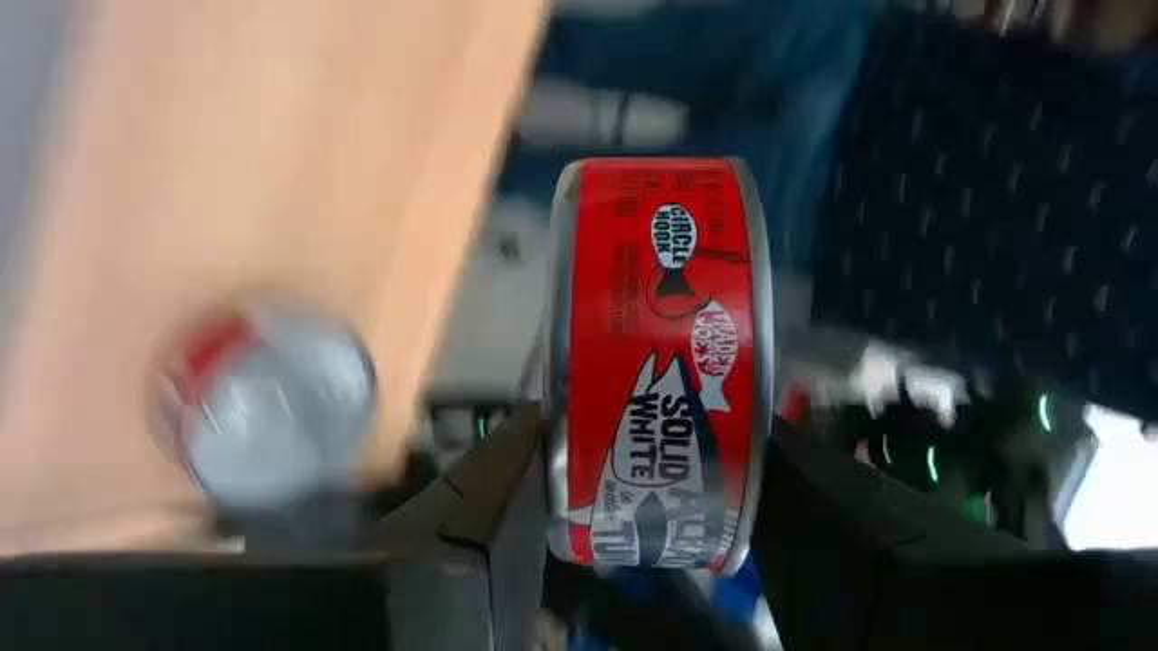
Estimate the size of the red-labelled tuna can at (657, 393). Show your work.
Real size ≈ 6.8 cm
Endpoints: (657, 158), (657, 566)
Size in pixels = 566 − 158 = 408 px
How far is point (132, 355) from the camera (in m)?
0.218
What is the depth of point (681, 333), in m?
0.086
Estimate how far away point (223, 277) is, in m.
0.237
